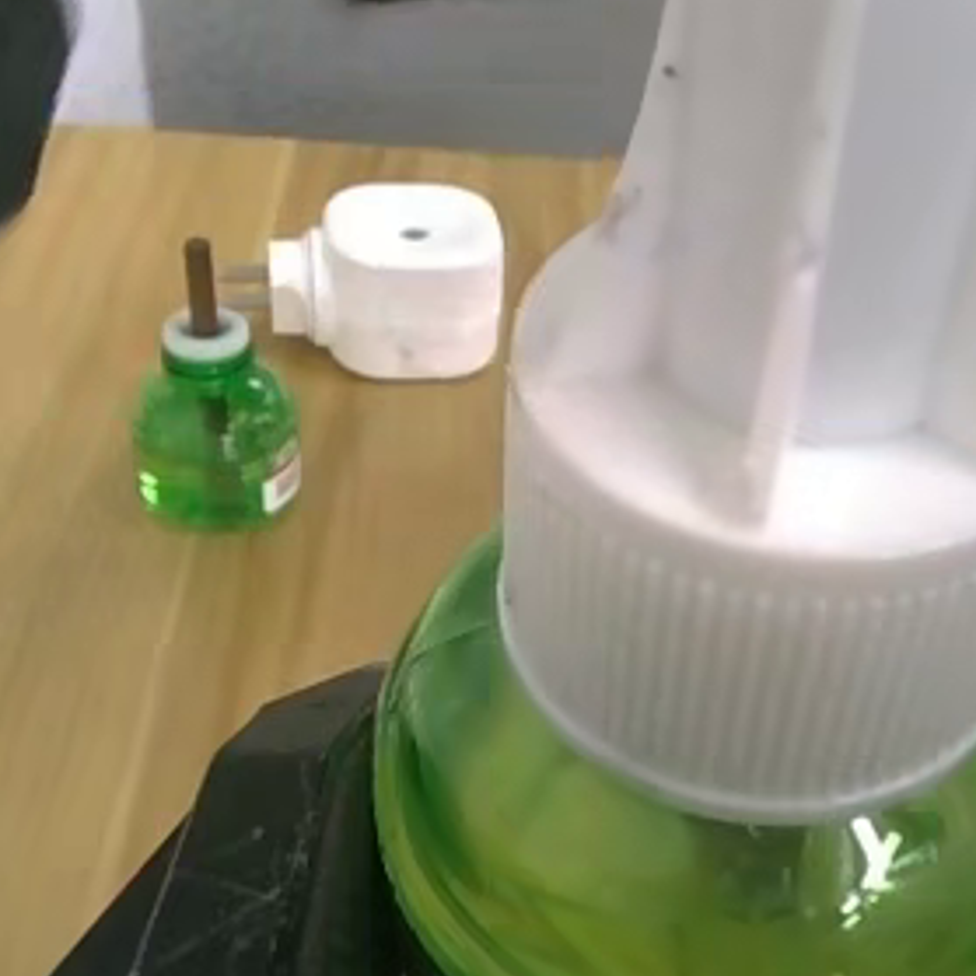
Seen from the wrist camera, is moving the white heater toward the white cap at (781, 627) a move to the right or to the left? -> Right
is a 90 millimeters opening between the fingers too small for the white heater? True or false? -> False
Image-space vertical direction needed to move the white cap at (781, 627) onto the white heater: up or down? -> Up
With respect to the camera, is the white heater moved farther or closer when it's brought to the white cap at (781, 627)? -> Closer
